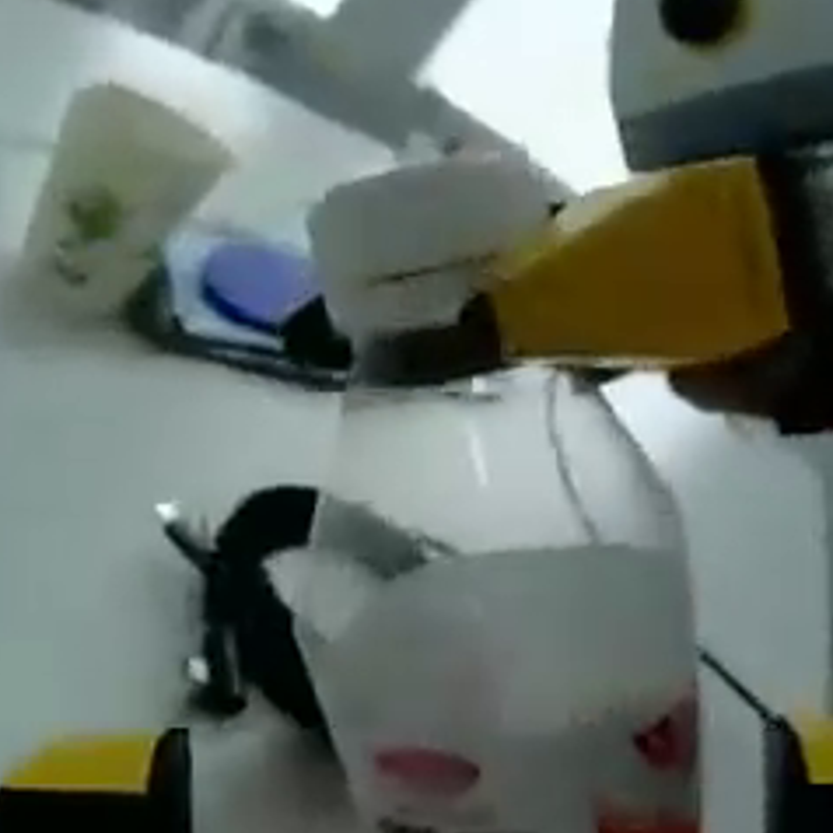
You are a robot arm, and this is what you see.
est. length of the white cap at <407, 236>: 1.2 inches
the bottle at <495, 600> depth (from camera): 3.7 inches
the white cap at <407, 236> camera range: 3.4 inches
estimated 3D distance, the bottle at <495, 600> to the white cap at <407, 236>: 1.8 inches
